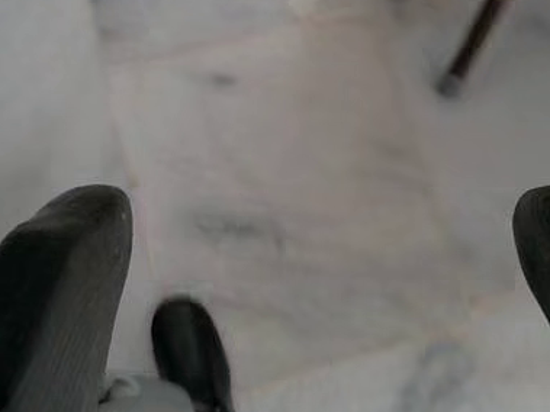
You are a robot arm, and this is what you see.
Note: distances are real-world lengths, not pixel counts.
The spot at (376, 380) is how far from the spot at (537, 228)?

0.562 m

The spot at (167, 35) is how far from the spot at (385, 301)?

0.374 m

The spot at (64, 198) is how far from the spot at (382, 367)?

0.578 m

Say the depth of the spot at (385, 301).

0.631 m

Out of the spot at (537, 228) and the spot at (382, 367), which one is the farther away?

the spot at (382, 367)

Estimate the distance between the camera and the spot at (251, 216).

0.635 m

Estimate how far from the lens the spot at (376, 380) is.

0.627 m

